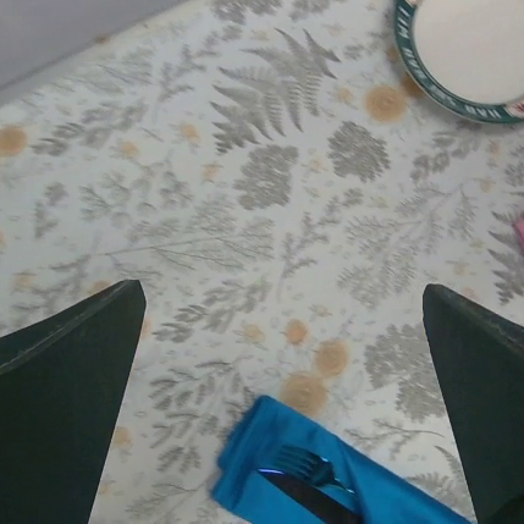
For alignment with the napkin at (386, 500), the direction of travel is right.
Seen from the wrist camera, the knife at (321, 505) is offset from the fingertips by 3.1 cm to the right.
